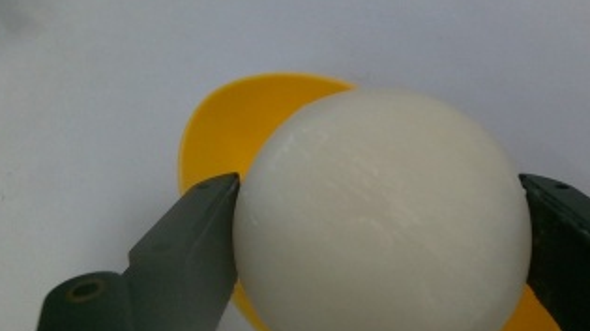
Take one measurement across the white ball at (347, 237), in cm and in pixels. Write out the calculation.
Real size ~ 5.9 cm
Edges: (235, 237), (529, 237)
Size in the image = 529 - 235 = 294 px
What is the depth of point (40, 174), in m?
0.202
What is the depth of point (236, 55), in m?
0.214
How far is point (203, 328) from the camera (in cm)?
7.2
